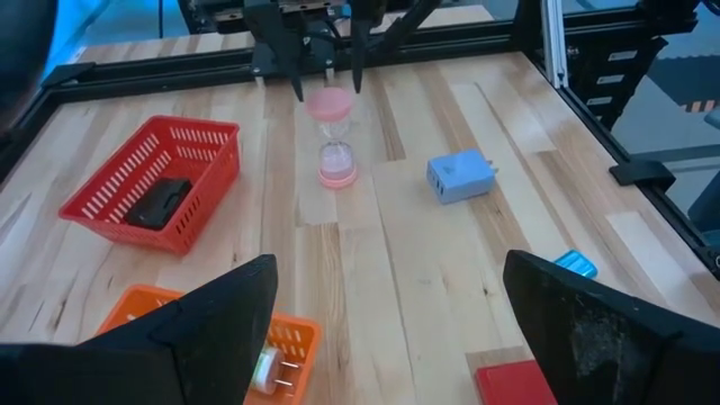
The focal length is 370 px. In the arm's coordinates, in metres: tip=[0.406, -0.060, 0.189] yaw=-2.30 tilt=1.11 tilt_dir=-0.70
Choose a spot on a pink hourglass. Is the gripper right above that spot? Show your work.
Pink hourglass: pixel (332, 134)
Going straight down, the gripper lands: below the picture
Gap right in the picture ~ -0.050 m
Gap up in the picture ~ 0.240 m
Picture right, in the arm's axes = (cos(yaw), sin(yaw)) = (cos(-2.30), sin(-2.30)) = (-0.666, -0.746)
Picture up, in the arm's axes = (-sin(yaw), cos(yaw)) = (0.746, -0.666)
Move = gap right * picture right + gap up * picture up = -0.050 * (-0.666, -0.746) + 0.240 * (0.746, -0.666) = (0.212, -0.123) m
Goal = tip + move = (0.406, -0.060) + (0.212, -0.123) = (0.618, -0.183) m
Length of the move = sqrt(0.212**2 + (-0.123)**2) = 0.245 m
Lined up (within 0.02 m)? 0.245 >= 0.02, so no
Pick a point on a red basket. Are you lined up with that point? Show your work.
Red basket: pixel (152, 179)
Going straight down, the gripper lands: below the picture
Gap right in the picture ~ -0.266 m
Gap up in the picture ~ 0.248 m
Picture right, in the arm's axes = (cos(yaw), sin(yaw)) = (cos(-2.30), sin(-2.30)) = (-0.666, -0.746)
Picture up, in the arm's axes = (-sin(yaw), cos(yaw)) = (0.746, -0.666)
Move = gap right * picture right + gap up * picture up = -0.266 * (-0.666, -0.746) + 0.248 * (0.746, -0.666) = (0.362, 0.033) m
Goal = tip + move = (0.406, -0.060) + (0.362, 0.033) = (0.768, -0.027) m
Length of the move = sqrt(0.362**2 + 0.033**2) = 0.364 m
Lined up (within 0.02 m)? 0.364 >= 0.02, so no
